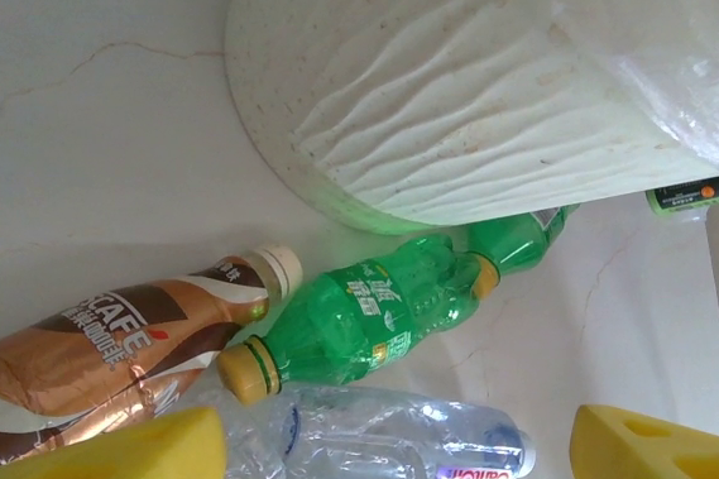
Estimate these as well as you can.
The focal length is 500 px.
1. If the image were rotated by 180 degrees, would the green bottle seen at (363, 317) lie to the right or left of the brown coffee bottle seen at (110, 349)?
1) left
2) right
1) left
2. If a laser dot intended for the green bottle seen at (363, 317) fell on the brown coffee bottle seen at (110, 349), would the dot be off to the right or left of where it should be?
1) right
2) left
2) left
